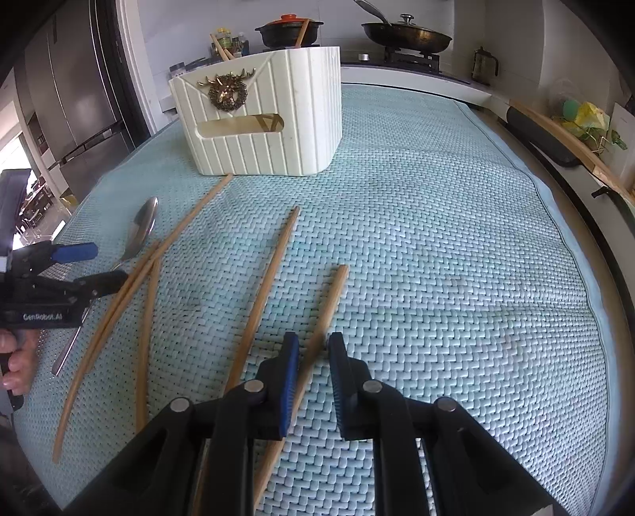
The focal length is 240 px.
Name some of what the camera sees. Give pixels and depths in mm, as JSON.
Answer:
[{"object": "light blue woven mat", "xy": [436, 238], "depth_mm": 167}, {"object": "gold deer emblem", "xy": [228, 93], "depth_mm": 153}]

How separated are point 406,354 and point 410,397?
0.079ft

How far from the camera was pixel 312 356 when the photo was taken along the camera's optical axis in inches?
4.83

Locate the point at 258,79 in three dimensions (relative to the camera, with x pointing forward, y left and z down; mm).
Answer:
(144, 44, -155)

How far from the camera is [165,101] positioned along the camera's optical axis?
0.550 meters

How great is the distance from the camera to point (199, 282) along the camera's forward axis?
0.155 metres

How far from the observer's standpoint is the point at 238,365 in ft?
0.390

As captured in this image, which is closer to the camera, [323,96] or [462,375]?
[462,375]

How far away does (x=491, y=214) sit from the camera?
182 mm

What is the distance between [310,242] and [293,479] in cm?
14.7

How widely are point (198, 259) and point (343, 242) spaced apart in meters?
0.106

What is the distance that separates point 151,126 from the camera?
573mm

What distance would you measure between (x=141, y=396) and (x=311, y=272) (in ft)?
0.443

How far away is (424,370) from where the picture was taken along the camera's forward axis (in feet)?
0.372

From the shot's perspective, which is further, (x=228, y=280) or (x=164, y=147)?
(x=164, y=147)

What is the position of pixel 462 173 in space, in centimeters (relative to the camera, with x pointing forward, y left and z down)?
(21.9, -16.7, -11.3)

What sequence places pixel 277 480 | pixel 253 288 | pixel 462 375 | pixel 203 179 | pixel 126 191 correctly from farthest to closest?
pixel 126 191 → pixel 203 179 → pixel 253 288 → pixel 462 375 → pixel 277 480

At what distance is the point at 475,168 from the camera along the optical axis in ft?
0.723
